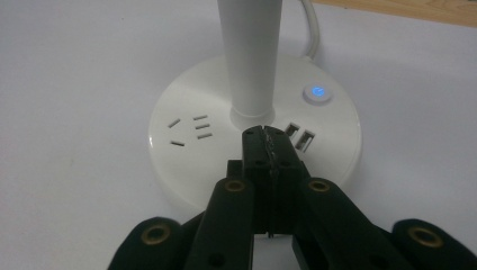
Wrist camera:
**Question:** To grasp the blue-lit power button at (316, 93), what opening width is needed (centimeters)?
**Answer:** 1.5 cm

